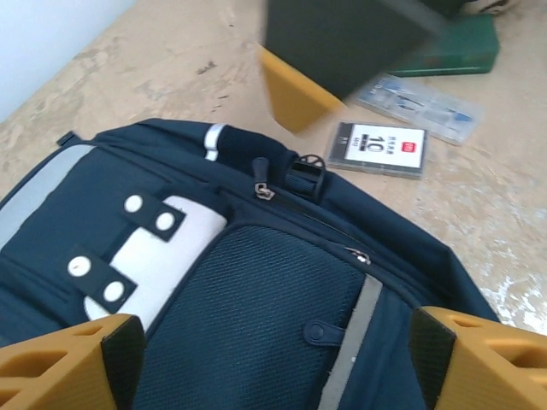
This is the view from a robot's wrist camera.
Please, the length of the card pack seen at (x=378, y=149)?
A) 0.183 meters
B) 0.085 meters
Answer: B
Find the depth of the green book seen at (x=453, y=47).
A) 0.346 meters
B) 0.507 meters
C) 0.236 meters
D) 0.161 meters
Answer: A
